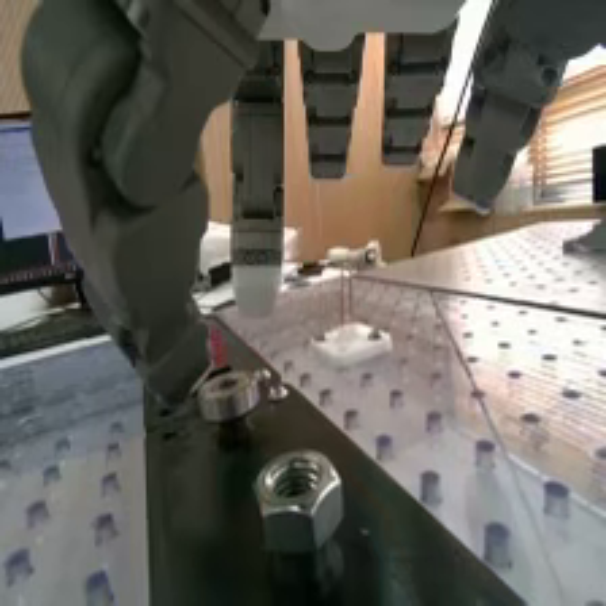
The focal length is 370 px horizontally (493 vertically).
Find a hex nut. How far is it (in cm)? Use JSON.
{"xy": [312, 509], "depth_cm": 7.7}
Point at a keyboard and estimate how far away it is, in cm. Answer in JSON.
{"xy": [66, 325], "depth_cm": 81.4}
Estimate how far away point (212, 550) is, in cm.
9.7
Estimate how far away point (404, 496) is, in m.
0.10
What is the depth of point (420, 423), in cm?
14.8
